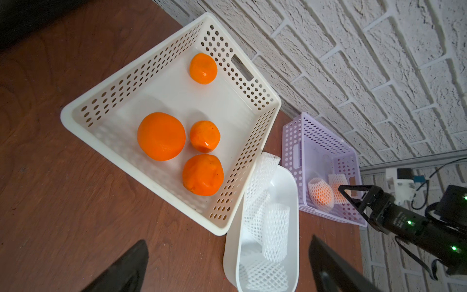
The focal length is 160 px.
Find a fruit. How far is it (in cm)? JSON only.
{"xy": [203, 67], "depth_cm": 35.5}
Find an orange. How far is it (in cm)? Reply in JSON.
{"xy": [161, 130], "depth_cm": 26.1}
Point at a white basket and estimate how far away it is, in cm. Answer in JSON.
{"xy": [153, 85], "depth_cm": 32.9}
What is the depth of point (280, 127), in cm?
53.2
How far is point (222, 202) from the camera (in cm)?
30.8
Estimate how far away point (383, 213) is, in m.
0.374
